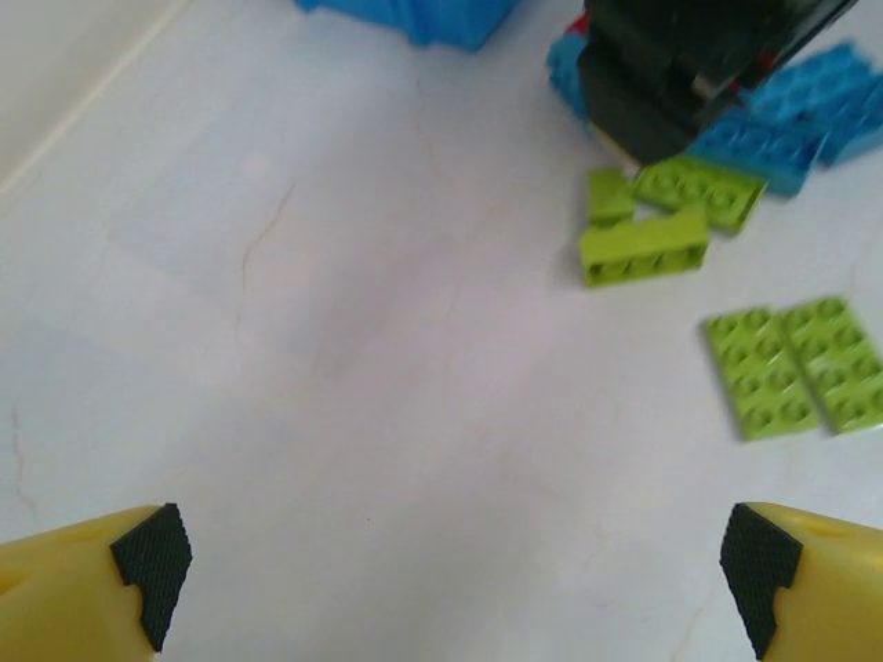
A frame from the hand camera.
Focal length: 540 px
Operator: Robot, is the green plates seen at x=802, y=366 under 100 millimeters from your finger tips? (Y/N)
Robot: N
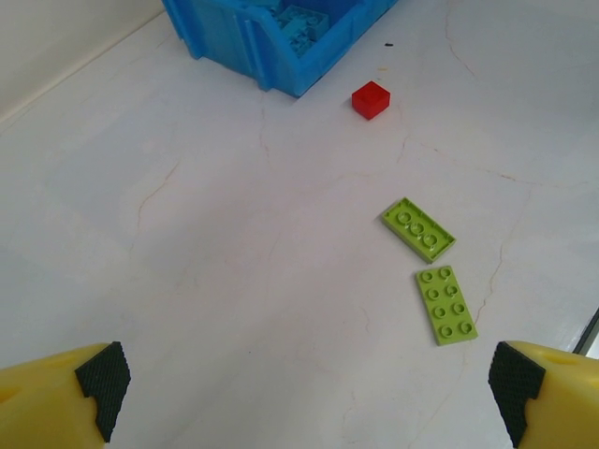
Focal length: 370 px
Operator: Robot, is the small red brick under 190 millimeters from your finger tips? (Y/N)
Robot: N
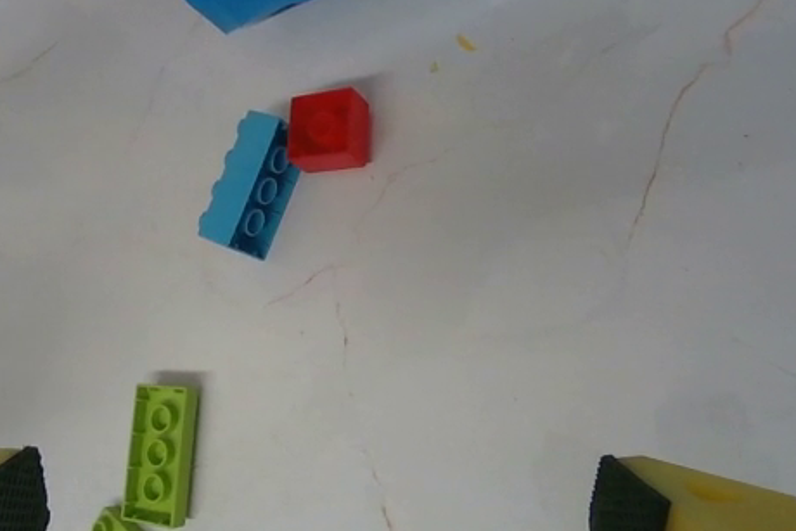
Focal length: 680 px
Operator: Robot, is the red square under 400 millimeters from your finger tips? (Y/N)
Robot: Y
